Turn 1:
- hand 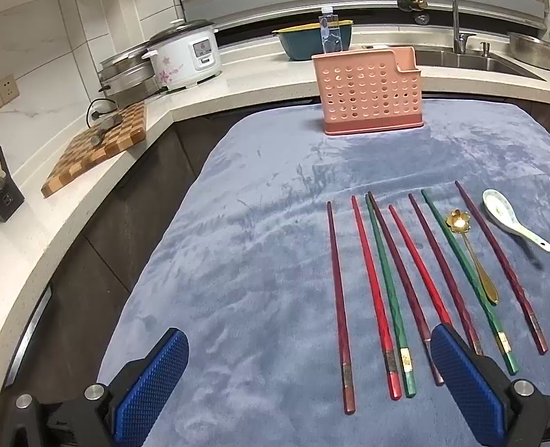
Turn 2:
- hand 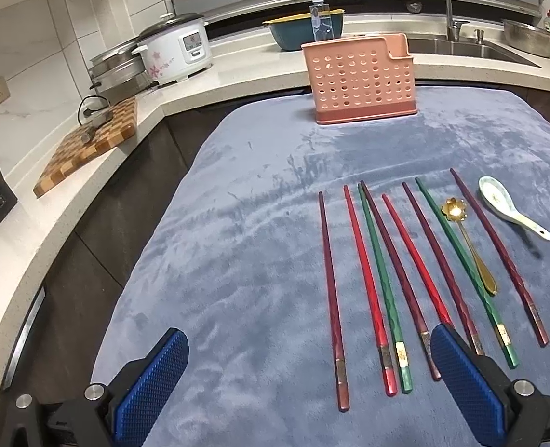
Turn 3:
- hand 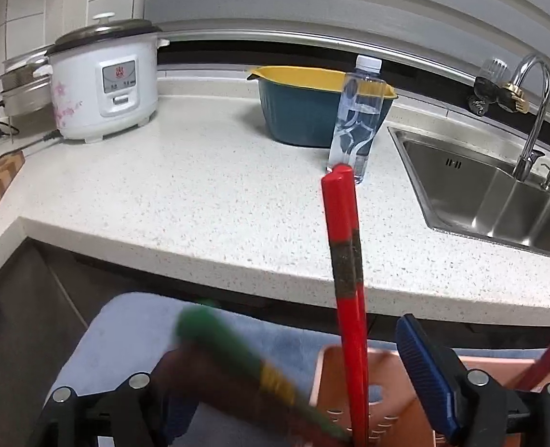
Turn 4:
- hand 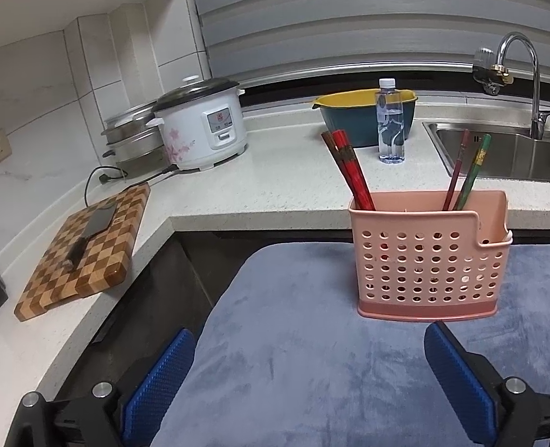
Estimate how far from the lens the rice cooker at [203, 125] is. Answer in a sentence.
The camera's distance to the rice cooker at [203, 125] comes out to 712 millimeters.
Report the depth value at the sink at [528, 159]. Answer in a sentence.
The sink at [528, 159] has a depth from the camera of 673 millimeters.
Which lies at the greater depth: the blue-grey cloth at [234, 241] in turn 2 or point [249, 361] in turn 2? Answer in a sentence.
Of the blue-grey cloth at [234, 241] in turn 2 and point [249, 361] in turn 2, the one sitting further away is the blue-grey cloth at [234, 241] in turn 2.
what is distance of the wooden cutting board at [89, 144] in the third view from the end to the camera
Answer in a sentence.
The depth of the wooden cutting board at [89, 144] in the third view from the end is 562 millimeters.
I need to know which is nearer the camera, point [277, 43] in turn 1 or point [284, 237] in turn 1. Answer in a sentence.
In the comparison between point [277, 43] in turn 1 and point [284, 237] in turn 1, the closer to the camera is point [284, 237] in turn 1.
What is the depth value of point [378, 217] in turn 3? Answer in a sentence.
Measured from the camera, point [378, 217] in turn 3 is 348 millimeters away.
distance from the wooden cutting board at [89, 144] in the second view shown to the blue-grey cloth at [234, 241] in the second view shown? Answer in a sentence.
Between the wooden cutting board at [89, 144] in the second view shown and the blue-grey cloth at [234, 241] in the second view shown, the distance is 492 millimeters.
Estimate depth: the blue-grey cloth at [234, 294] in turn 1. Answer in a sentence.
The blue-grey cloth at [234, 294] in turn 1 has a depth from the camera of 281 millimeters.
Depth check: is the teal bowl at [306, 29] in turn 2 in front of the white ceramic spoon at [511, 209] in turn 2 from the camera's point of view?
nope
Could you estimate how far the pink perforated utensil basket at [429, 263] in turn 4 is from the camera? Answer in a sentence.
Relative to the camera, the pink perforated utensil basket at [429, 263] in turn 4 sits at a depth of 280 millimeters.
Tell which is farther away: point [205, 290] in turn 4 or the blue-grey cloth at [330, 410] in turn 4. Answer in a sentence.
In terms of distance to the camera, between point [205, 290] in turn 4 and the blue-grey cloth at [330, 410] in turn 4 the larger belongs to point [205, 290] in turn 4.
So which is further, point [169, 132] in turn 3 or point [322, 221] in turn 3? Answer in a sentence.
Comparing how far point [169, 132] in turn 3 and point [322, 221] in turn 3 are from the camera, the farther is point [169, 132] in turn 3.
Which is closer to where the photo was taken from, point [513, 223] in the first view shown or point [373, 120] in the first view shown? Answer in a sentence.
Between point [513, 223] in the first view shown and point [373, 120] in the first view shown, the one more in the foreground is point [513, 223] in the first view shown.
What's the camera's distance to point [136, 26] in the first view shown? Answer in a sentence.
The z-distance from the camera to point [136, 26] in the first view shown is 1033 millimeters.
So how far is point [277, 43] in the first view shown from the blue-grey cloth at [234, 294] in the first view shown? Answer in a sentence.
The Euclidean distance from point [277, 43] in the first view shown to the blue-grey cloth at [234, 294] in the first view shown measures 1143 millimeters.
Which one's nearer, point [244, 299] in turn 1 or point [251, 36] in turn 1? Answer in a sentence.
Between point [244, 299] in turn 1 and point [251, 36] in turn 1, the one closer to the camera is point [244, 299] in turn 1.
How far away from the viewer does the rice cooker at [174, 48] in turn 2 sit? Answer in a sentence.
From the lens, the rice cooker at [174, 48] in turn 2 is about 800 millimeters away.
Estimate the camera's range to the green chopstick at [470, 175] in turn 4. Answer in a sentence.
The distance between the lens and the green chopstick at [470, 175] in turn 4 is 272 millimeters.
